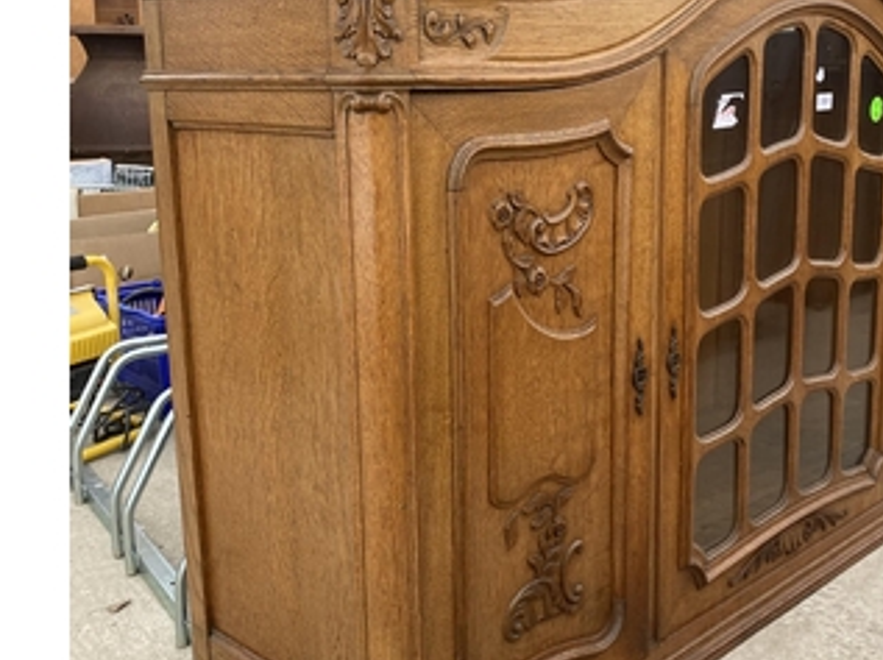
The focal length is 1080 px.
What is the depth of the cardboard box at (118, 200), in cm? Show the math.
Edges: (73, 203), (154, 201)
Physical span ≈ 28.2 cm
Span in the image = sqrt((154 - 73)^2 + (203 - 201)^2) = 81 px
Depth = focal length * physical span / span in the image = 1080 * 28.2 / 81 = 376.0 cm
